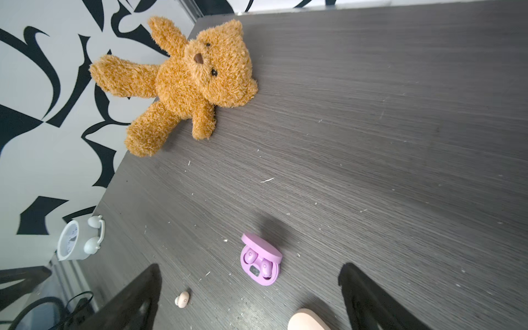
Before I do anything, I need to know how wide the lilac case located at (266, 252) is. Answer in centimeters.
The lilac case located at (266, 252): about 6 cm.
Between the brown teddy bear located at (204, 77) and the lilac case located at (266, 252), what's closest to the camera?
It looks like the lilac case is nearer.
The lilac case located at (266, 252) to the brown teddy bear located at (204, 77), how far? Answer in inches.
Around 11 in.
